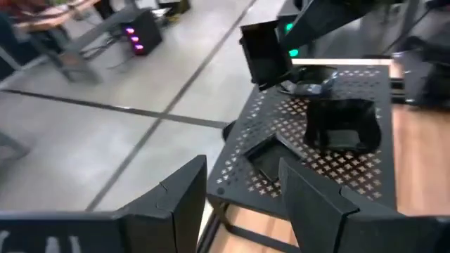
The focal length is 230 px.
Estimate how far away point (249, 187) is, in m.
0.303
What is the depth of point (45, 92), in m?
3.120
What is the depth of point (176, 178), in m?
0.079
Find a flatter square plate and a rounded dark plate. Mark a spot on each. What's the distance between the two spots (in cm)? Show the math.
Flatter square plate: pixel (266, 156), depth ≈ 31.9 cm
Rounded dark plate: pixel (342, 123), depth ≈ 32.2 cm
Gap in the image plane ≈ 11.9 cm
Depth gap = 32.2 − 31.9 = 0.3 cm
Total distance = √(gap in the image plane² + depth gap²) = √(11.9² + 0.3²) = 11.9 cm
